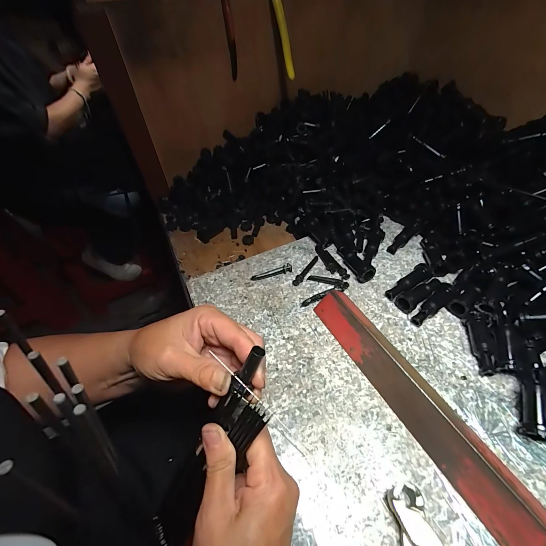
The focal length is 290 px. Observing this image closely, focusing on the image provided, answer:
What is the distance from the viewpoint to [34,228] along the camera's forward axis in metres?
1.122

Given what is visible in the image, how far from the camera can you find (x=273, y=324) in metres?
0.356

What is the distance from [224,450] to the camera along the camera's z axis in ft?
0.676

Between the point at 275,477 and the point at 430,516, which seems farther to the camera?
the point at 430,516

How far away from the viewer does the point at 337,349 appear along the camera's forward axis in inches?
12.95

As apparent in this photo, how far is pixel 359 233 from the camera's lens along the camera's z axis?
1.469 ft

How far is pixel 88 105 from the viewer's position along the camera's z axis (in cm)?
90.1

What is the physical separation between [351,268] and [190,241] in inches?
11.01

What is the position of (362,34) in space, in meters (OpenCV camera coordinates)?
(0.175, -0.468, 0.565)

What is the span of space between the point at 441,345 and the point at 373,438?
134mm

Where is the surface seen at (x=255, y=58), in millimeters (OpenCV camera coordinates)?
(-30, -369, 497)

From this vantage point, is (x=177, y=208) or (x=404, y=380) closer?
(x=404, y=380)

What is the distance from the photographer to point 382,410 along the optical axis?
0.284 metres

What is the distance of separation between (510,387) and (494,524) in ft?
0.415

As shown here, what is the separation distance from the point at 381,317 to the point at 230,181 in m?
0.367

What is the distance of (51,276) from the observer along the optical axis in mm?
1253

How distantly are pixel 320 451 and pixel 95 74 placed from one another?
1.234 meters

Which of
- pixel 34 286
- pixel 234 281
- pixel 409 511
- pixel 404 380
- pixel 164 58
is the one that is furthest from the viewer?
pixel 34 286

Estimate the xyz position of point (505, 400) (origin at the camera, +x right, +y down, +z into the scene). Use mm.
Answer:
(230, 126, 285)

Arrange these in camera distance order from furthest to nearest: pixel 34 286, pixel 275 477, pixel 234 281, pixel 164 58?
pixel 34 286
pixel 164 58
pixel 234 281
pixel 275 477

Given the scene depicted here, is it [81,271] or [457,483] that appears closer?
[457,483]

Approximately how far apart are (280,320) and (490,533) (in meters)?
0.253

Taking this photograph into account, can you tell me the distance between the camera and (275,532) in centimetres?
17.6
